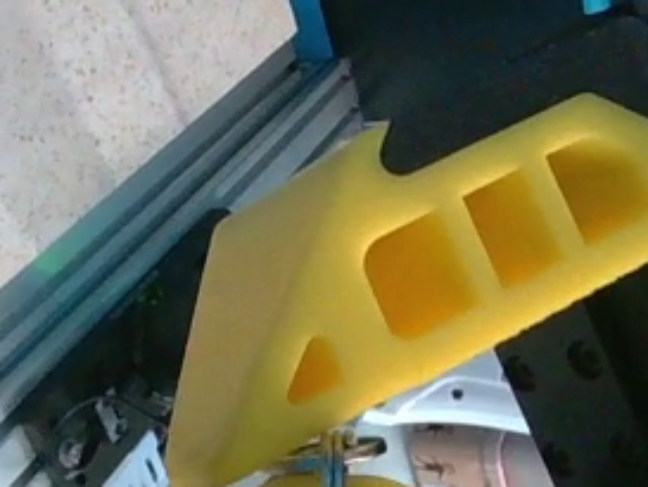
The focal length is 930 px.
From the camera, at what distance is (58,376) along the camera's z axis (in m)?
0.474

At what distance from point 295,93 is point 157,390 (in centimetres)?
28.0

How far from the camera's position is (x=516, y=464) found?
812mm

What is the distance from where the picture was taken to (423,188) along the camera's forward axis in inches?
3.81

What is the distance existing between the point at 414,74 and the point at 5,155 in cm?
38.1

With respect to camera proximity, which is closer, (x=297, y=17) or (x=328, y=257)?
(x=328, y=257)

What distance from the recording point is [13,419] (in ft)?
1.492

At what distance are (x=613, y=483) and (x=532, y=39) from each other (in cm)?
57.2

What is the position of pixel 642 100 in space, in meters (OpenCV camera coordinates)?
(0.036, -0.016, 0.104)

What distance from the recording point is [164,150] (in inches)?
21.76

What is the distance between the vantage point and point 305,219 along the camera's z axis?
98 millimetres

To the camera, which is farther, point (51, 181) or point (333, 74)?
point (333, 74)

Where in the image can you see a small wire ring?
(361, 450)

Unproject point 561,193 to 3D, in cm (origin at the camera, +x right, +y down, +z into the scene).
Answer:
(2.6, -0.5, 10.1)

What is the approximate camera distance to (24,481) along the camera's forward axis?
0.462m

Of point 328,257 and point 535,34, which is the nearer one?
point 328,257

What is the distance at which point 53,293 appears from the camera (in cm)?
47.5

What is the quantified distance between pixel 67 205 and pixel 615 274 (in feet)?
1.363
